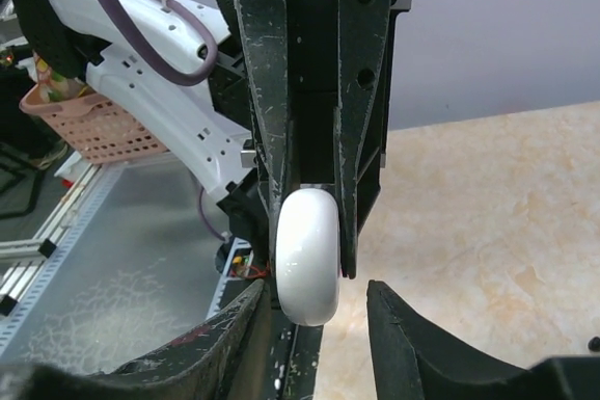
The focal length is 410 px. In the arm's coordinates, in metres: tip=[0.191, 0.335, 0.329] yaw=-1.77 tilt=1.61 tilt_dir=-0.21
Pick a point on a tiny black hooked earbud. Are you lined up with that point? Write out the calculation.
Tiny black hooked earbud: pixel (598, 341)
Spot straight below the gripper: (321, 288)
Error right in the picture ≈ 0.208 m
Error up in the picture ≈ 0.103 m, after correcting for the viewing angle (in raw pixels, the point is below the landing spot)
Picture right, in the arm's axes = (cos(yaw), sin(yaw)) = (cos(-1.77), sin(-1.77)) = (-0.198, -0.980)
Picture up, in the arm's axes = (-sin(yaw), cos(yaw)) = (0.980, -0.198)
Move = error right * picture right + error up * picture up = 0.208 * (-0.198, -0.980) + 0.103 * (0.980, -0.198) = (0.060, -0.224) m
New position = tip + move = (0.191, 0.335) + (0.060, -0.224) = (0.251, 0.111) m
Distance to move = sqrt(0.060^2 + (-0.224)^2) = 0.232 m
Lined up (within 0.02 m)? 0.232 >= 0.02, so no
